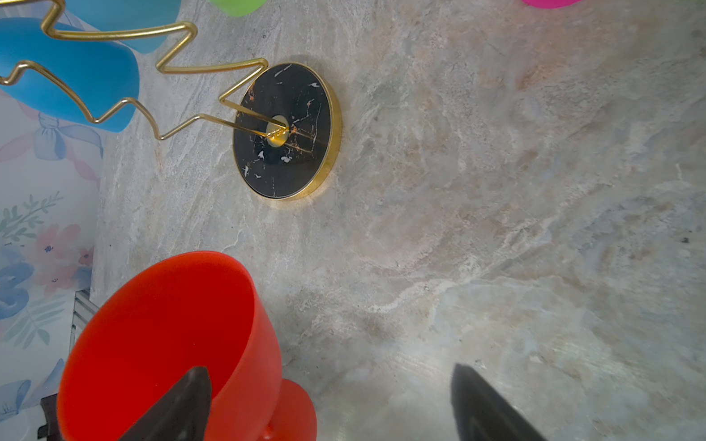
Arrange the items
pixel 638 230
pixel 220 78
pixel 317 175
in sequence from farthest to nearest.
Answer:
pixel 220 78
pixel 317 175
pixel 638 230

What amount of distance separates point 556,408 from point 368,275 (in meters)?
0.184

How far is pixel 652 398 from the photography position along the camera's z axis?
236mm

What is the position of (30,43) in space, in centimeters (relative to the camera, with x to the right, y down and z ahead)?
(-25.5, -13.2, 21.4)

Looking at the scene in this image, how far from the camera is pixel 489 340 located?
27.9 centimetres

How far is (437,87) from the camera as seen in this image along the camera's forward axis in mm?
295

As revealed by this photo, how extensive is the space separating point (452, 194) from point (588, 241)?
105 millimetres

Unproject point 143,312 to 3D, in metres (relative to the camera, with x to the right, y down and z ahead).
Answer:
(-0.115, 0.047, 0.157)

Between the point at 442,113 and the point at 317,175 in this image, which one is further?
the point at 317,175

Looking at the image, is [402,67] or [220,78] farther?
[220,78]

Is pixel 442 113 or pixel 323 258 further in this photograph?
pixel 323 258

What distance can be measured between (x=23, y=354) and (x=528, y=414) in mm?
878

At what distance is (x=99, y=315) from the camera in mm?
142

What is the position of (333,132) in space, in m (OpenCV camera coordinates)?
(-0.023, -0.090, 0.322)

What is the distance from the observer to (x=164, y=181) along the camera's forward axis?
484mm

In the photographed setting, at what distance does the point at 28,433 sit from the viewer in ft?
1.105

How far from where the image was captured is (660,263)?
23.3 centimetres

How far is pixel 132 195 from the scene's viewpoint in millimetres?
526

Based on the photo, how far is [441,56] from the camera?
293mm

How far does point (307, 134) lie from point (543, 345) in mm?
289

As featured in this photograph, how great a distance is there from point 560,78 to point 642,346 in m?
0.198

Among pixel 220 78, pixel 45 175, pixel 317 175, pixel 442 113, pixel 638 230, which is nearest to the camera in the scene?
pixel 638 230
